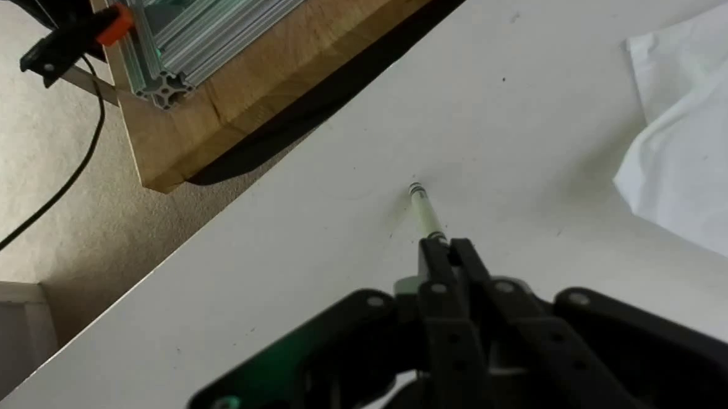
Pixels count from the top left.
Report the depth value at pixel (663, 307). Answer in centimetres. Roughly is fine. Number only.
20
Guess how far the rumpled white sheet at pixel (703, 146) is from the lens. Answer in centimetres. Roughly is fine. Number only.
18
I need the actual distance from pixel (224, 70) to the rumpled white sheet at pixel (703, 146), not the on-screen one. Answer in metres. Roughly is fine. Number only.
0.36
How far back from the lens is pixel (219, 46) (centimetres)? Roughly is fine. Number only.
39
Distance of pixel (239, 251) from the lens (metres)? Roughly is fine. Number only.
0.30
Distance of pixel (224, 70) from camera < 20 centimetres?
No
